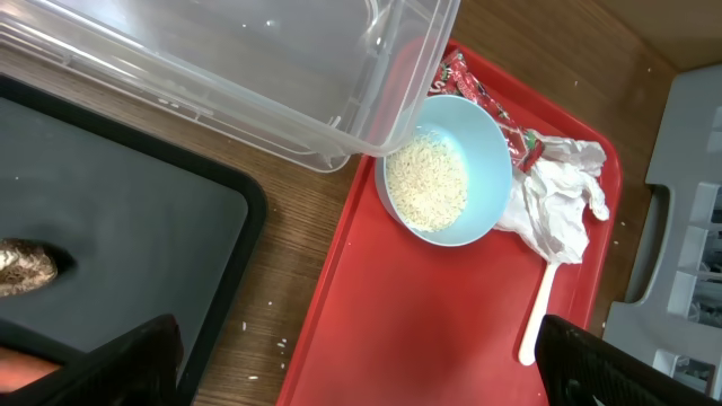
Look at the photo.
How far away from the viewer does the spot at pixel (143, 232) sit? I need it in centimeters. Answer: Around 25.1 centimeters
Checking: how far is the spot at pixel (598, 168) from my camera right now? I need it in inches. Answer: Around 15.1 inches
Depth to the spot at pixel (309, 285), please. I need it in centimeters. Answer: Around 29.6 centimeters
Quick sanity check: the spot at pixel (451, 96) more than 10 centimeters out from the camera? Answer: Yes
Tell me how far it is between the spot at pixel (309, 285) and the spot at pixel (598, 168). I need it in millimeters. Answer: Around 322 millimeters
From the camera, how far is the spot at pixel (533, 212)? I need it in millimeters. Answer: Around 347 millimeters
